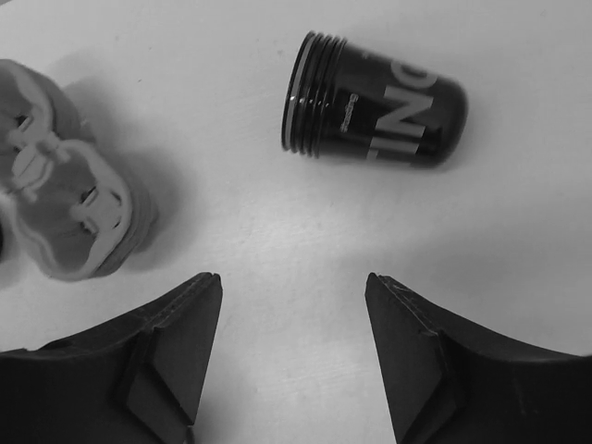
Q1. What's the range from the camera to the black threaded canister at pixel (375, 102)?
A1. 241 mm

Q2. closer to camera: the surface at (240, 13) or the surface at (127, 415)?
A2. the surface at (127, 415)

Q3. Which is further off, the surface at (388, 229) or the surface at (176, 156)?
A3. the surface at (176, 156)

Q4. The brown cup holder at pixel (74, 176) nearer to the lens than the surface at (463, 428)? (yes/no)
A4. no

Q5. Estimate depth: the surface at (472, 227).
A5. 289 mm

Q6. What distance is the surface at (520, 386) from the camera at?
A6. 50 mm

